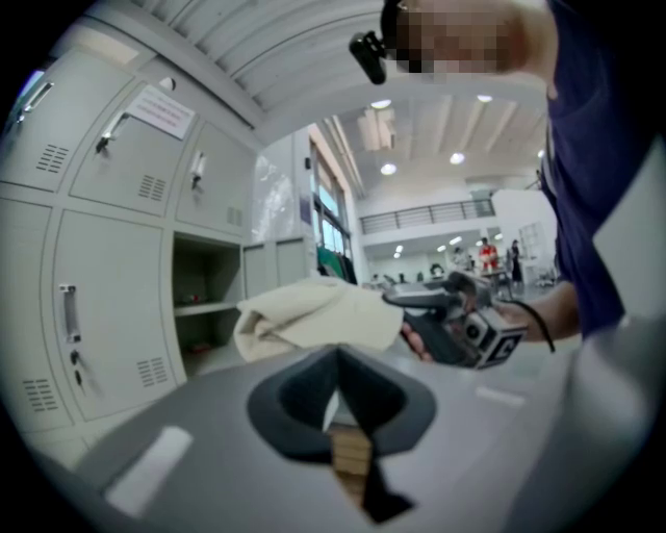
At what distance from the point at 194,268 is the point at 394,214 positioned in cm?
586.6

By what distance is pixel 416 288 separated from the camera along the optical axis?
0.19 meters

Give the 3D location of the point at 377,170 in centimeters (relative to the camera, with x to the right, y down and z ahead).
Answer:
(162.1, -357.8, 516.8)

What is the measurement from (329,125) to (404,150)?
9.331ft

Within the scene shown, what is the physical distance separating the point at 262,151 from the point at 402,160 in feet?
18.02

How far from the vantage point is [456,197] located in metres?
4.54

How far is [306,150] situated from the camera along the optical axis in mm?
2171

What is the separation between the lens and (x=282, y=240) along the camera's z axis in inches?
20.13

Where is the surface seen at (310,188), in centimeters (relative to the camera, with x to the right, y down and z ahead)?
(-34.1, -115.3, 217.3)

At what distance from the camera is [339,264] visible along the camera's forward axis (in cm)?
226.1

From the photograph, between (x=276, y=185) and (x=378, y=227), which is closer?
(x=276, y=185)

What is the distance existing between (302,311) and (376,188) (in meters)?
6.29

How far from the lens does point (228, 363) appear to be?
1.389 ft

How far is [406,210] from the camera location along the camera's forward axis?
17.038ft

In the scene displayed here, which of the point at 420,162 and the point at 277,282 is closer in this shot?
the point at 277,282

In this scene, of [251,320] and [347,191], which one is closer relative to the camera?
[251,320]

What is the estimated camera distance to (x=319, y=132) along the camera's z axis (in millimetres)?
2962

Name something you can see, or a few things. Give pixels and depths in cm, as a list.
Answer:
- cap (312, 313): 16.5 cm
